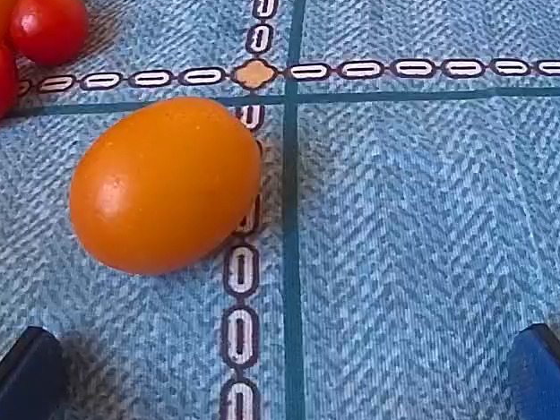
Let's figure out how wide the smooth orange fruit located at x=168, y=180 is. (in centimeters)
4.4 centimeters
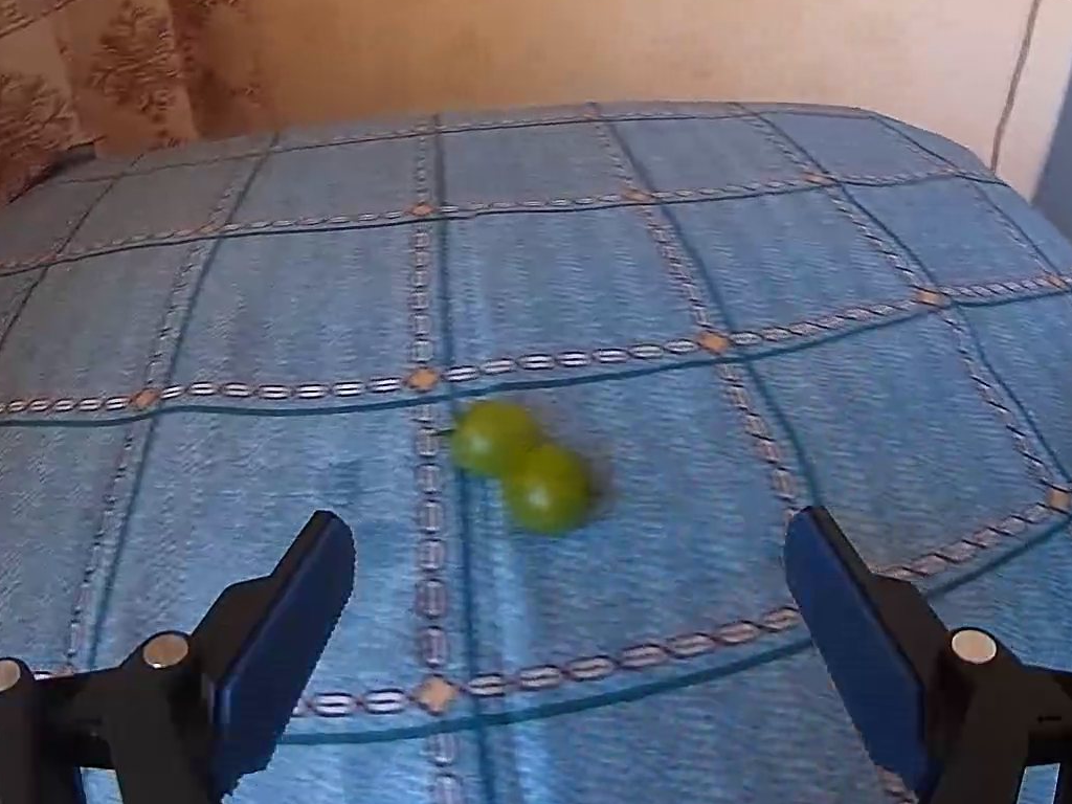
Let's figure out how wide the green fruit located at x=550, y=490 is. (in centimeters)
2.8 centimeters
